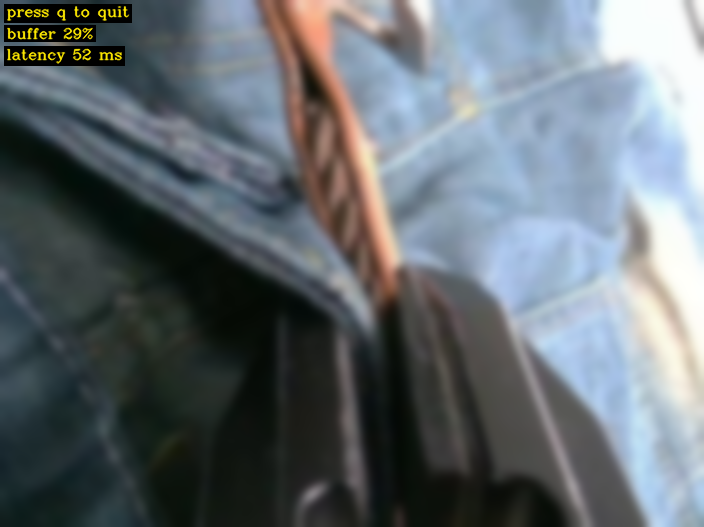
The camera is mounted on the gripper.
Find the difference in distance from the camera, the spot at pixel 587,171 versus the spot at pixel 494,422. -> 20.8 centimetres
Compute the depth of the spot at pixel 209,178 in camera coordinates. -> 8.8 centimetres
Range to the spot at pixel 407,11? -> 10.5 centimetres
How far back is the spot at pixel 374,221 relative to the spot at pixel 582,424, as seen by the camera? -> 2.1 centimetres
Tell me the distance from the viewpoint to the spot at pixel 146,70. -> 12.0 centimetres
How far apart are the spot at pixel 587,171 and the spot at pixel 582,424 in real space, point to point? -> 22.3 centimetres
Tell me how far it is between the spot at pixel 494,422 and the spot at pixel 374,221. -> 3.3 centimetres
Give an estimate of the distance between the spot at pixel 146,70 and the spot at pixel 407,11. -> 4.8 centimetres
